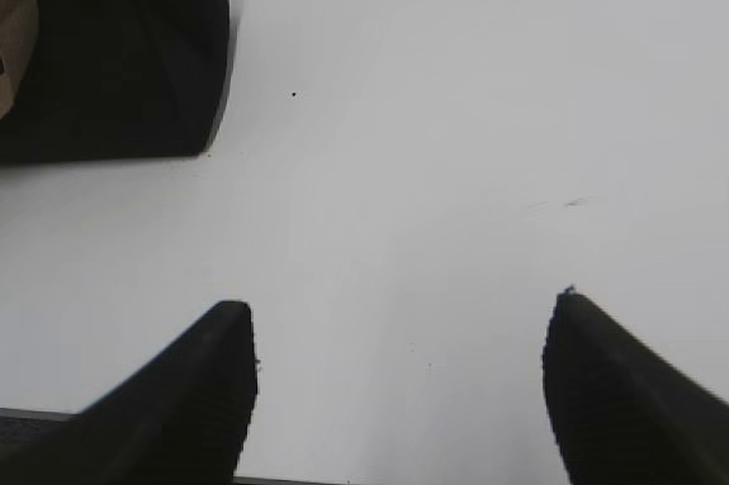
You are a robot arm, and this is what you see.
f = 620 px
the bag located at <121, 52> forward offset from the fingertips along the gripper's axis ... 10.8 in
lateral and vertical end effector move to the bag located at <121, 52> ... 6.2 in left, 0.4 in up
